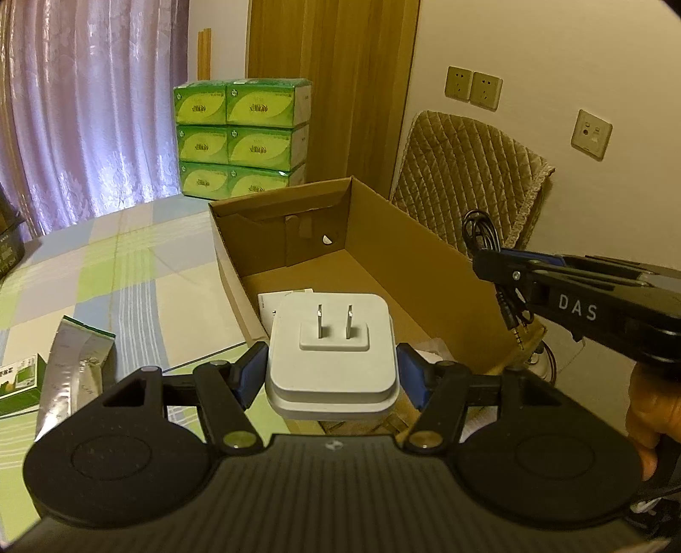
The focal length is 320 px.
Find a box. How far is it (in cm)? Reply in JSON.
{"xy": [249, 146], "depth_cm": 54.1}
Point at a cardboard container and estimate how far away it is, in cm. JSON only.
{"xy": [270, 244], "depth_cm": 44.1}
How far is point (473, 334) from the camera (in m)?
0.317
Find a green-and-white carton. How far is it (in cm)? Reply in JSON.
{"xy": [256, 102], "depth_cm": 48.8}
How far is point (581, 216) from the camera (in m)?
0.544
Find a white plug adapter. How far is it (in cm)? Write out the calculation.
Position in the image: (332, 363)
Edges: (269, 355), (396, 358)
Apparent size = sqrt((396 - 269)^2 + (358 - 355)^2) = 127 px
True size ≈ 5.5 cm
Depth = focal length * true size / apparent size = 320 * 5.5 / 127 = 13.9 cm
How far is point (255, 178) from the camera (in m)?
0.574
